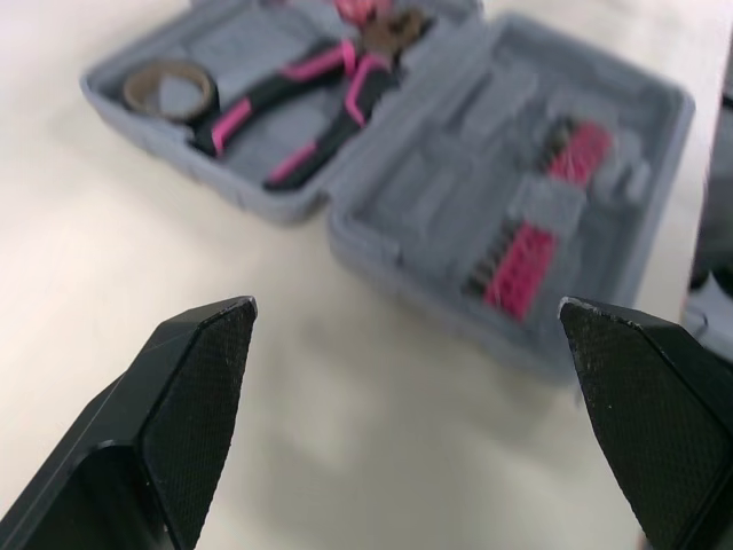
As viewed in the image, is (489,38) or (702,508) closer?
(702,508)

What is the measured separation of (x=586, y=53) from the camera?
252 mm

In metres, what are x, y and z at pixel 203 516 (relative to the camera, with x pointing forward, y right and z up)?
(0.072, -0.027, -0.039)

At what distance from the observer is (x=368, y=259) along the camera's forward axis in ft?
0.54

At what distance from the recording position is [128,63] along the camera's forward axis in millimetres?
208

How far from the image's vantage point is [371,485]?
143 mm

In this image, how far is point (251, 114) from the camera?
20.2cm

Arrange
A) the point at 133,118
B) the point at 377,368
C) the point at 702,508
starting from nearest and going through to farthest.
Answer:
the point at 702,508, the point at 377,368, the point at 133,118

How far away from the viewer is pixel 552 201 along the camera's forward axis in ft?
0.64

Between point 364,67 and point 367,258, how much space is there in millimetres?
114

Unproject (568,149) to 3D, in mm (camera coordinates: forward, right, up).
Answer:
(214, 96, 59)

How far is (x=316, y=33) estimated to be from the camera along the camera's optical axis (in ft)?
0.79

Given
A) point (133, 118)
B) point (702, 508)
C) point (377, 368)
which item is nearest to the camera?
point (702, 508)

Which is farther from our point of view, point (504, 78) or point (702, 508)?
point (504, 78)

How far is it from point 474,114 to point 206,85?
0.428 ft

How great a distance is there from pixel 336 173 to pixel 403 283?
5.8cm

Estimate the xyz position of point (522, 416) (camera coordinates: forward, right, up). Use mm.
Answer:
(161, 55, -51)

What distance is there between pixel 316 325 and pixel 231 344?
80 mm

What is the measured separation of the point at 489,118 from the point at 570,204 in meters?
0.06

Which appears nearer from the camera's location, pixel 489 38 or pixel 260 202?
pixel 260 202

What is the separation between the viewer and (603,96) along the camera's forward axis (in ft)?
0.82

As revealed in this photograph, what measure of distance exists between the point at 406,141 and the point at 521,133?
6.3 centimetres

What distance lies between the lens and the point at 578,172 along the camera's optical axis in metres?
0.20
